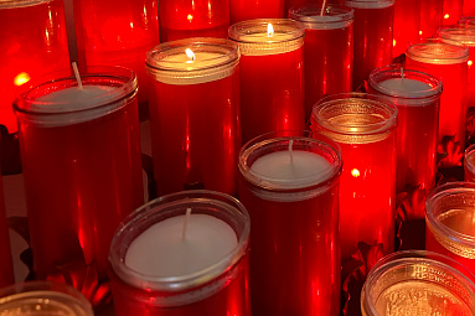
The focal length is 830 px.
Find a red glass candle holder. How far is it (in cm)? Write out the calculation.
Pixel: (61, 156)
Endpoints: (66, 275), (91, 67)
Apparent size = sqrt((91 - 66)^2 + (275 - 67)^2) = 209 px
Physical size ≈ 13.2 cm
Distance = focal length * physical size / apparent size = 830 * 13.2 / 209 = 52.4 cm
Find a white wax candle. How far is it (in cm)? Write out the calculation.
Pixel: (180, 248)
Endpoints: (124, 259), (236, 234)
Apparent size = sqrt((236 - 124)^2 + (259 - 234)^2) = 115 px
Physical size ≈ 6.6 cm
Distance = focal length * physical size / apparent size = 830 * 6.6 / 115 = 47.6 cm
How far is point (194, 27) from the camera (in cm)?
68.0
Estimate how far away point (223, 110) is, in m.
0.594
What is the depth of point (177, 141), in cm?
58.7
